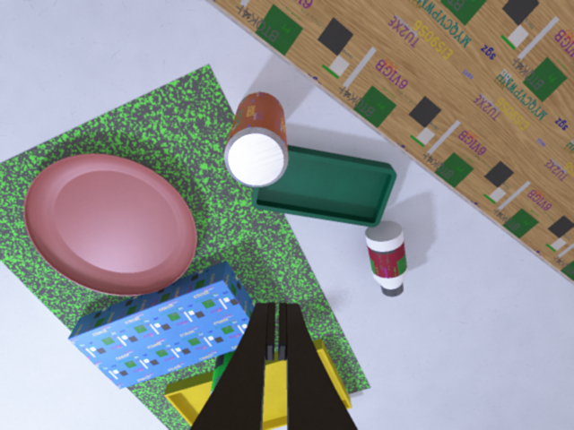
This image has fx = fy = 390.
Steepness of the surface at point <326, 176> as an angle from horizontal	0°
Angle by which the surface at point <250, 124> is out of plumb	1°
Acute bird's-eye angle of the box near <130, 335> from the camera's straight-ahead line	69°
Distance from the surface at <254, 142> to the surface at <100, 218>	0.281 metres
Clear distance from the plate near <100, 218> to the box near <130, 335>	0.005 metres
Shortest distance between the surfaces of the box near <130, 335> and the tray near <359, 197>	0.101 metres
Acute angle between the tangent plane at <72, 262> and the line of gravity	69°
